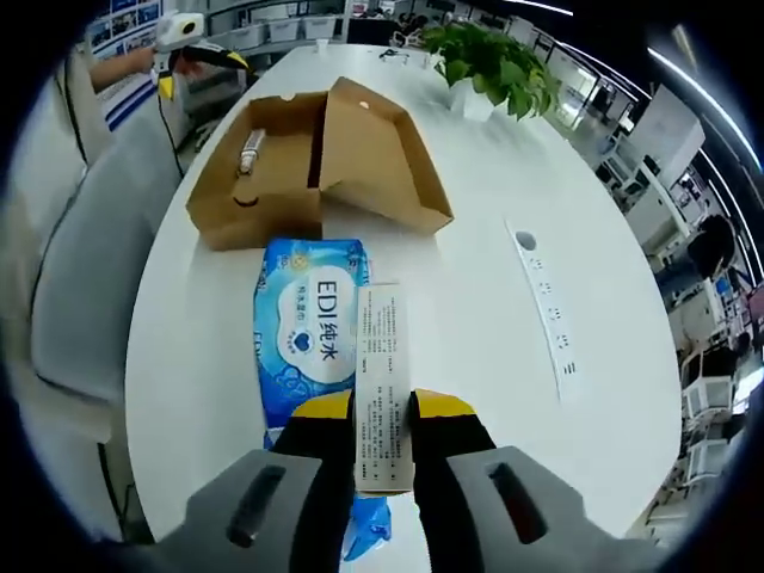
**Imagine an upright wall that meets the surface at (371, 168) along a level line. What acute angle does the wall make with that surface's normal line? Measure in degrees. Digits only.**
31

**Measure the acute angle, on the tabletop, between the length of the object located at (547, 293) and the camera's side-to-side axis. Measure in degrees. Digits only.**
82

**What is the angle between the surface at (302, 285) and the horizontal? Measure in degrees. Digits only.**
2

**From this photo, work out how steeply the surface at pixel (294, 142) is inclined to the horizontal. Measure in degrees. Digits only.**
1

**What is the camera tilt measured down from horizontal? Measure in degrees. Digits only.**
62

